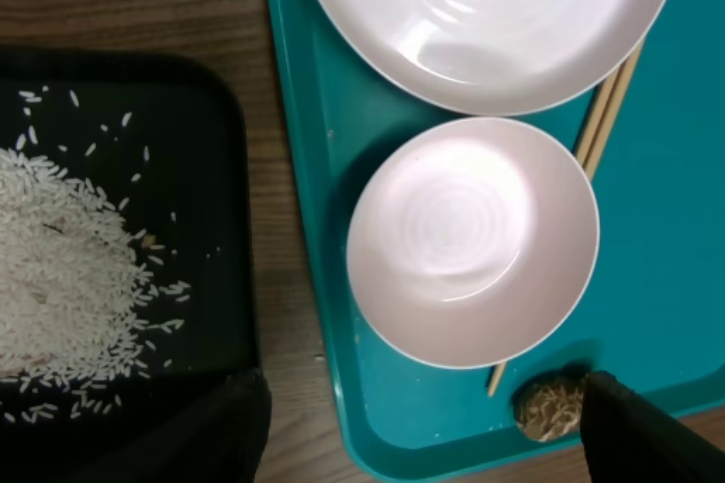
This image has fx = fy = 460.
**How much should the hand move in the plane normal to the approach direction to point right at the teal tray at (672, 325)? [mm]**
right by 166 mm, down by 122 mm

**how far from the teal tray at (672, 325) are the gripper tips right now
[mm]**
approximately 273 mm

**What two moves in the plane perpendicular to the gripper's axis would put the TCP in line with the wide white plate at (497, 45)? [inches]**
right by 1.4 in, up by 2.2 in

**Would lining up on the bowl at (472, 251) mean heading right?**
yes

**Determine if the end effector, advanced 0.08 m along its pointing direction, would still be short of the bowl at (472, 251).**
yes

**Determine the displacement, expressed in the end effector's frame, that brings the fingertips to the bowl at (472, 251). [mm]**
right by 24 mm, down by 48 mm, forward by 149 mm

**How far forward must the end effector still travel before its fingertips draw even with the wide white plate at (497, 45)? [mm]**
approximately 173 mm

